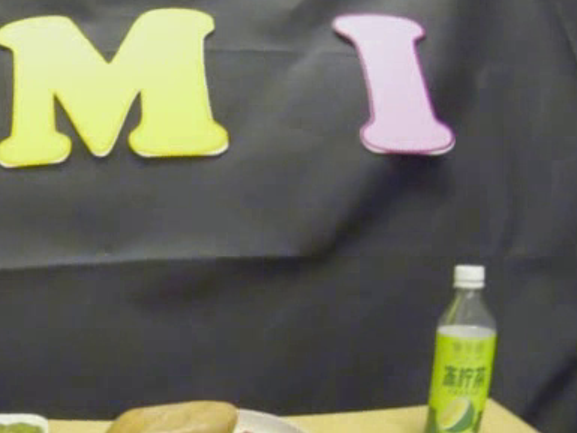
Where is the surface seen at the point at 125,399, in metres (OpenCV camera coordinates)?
(-0.244, 0.319, 0.657)

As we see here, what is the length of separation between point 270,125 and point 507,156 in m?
0.448

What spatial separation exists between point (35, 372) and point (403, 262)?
0.625 metres

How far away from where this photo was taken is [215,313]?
70.6cm

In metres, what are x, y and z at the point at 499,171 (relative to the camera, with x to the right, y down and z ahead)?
(0.398, -0.114, 0.833)

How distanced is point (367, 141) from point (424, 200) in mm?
141

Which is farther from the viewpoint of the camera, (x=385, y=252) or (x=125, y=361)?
(x=385, y=252)

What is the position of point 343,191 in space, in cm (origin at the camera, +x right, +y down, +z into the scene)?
(9.0, -4.8, 76.7)

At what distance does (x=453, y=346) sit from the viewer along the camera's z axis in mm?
449

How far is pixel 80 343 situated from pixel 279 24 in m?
0.691

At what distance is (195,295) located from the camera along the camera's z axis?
70.0 cm

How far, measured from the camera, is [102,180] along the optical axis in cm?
68.0

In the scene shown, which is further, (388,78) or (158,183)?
(388,78)

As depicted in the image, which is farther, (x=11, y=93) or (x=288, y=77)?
(x=288, y=77)

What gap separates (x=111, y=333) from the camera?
0.660 meters

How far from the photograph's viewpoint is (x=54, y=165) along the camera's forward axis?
25.91 inches

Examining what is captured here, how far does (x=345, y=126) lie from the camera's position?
0.785 m

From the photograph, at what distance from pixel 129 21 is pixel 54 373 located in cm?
67.4

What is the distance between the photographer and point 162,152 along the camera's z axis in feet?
2.364

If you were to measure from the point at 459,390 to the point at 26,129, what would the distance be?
69.8 cm

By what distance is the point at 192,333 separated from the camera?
695 millimetres
